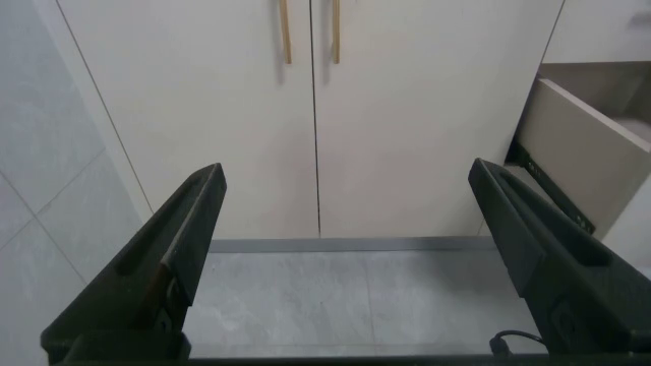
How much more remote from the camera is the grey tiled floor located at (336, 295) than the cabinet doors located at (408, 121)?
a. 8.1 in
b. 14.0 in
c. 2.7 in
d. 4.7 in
a. 8.1 in

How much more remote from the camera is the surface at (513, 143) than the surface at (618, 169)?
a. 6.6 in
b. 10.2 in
b. 10.2 in

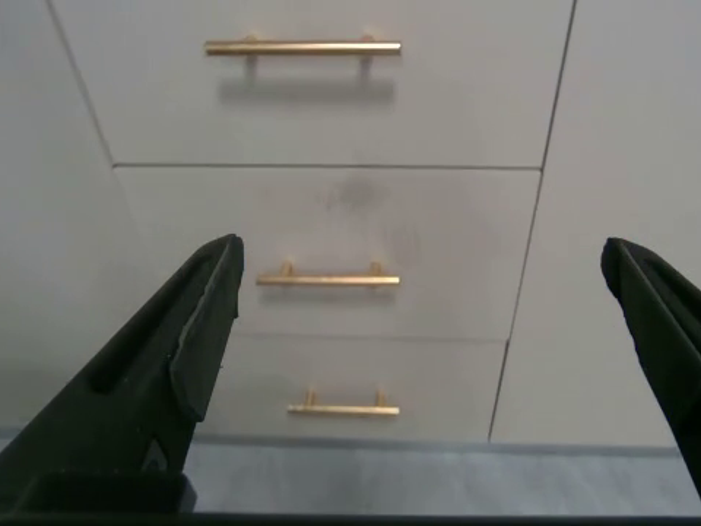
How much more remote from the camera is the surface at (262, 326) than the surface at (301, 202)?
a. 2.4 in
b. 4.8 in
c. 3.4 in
b. 4.8 in

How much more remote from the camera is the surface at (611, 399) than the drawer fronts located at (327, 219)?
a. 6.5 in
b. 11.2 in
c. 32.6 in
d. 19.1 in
a. 6.5 in

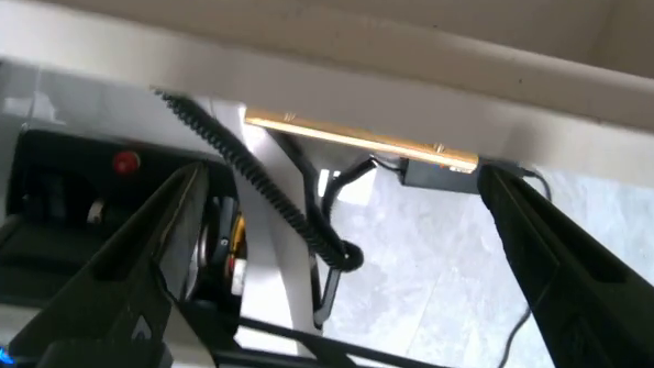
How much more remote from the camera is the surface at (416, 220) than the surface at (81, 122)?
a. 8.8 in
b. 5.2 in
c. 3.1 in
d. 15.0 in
d. 15.0 in

